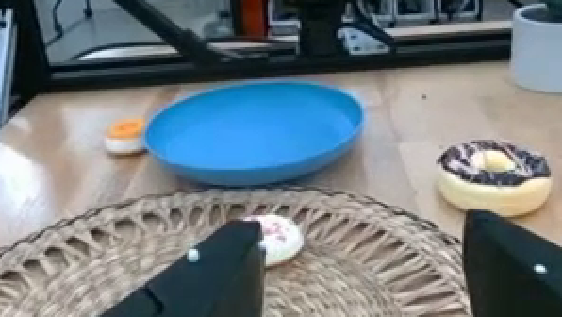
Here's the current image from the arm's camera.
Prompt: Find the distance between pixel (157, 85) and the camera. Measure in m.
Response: 0.763

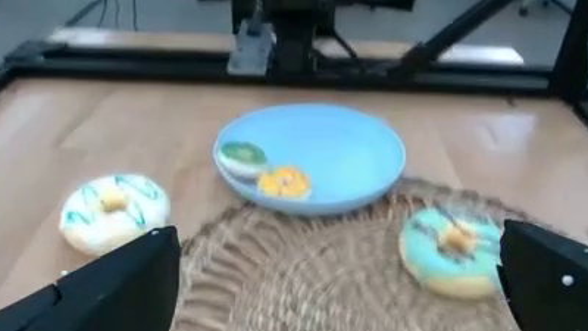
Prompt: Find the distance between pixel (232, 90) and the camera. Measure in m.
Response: 0.615

